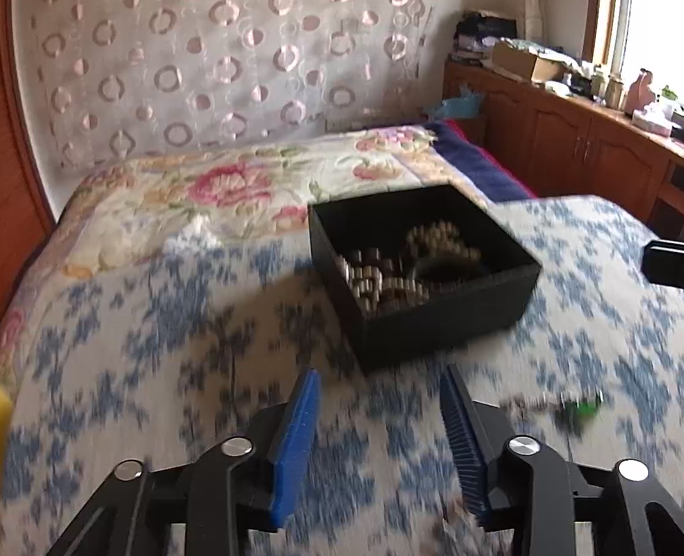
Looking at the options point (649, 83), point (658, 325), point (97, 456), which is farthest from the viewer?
point (649, 83)

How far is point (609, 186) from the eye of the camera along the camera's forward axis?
3.792ft

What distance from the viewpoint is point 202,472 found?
0.217 ft

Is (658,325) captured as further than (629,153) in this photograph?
No

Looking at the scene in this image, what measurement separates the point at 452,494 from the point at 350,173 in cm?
106.2

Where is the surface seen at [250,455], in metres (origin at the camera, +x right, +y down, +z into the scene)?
(-0.020, 0.038, 0.073)

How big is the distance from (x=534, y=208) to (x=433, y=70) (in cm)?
199.8

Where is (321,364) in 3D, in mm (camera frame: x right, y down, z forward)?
(-14, 56, 239)

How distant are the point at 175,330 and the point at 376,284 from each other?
0.157 metres

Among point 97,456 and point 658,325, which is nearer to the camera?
point 97,456

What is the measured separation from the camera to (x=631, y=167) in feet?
3.373

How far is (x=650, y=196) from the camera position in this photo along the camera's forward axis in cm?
98.0

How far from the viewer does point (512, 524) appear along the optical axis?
0.191ft

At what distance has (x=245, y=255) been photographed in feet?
1.076

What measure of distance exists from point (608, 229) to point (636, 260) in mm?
60

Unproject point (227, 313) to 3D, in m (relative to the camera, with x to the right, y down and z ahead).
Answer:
(-0.088, 0.027, 0.277)

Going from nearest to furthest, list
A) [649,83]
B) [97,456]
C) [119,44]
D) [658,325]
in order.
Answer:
[97,456] < [658,325] < [649,83] < [119,44]

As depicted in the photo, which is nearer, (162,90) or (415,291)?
(415,291)

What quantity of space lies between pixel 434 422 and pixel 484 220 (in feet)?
0.519

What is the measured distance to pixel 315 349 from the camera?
249mm

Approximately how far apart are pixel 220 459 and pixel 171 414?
0.167 metres

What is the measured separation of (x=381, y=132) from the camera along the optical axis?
4.587 feet

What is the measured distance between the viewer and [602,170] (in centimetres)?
116.8
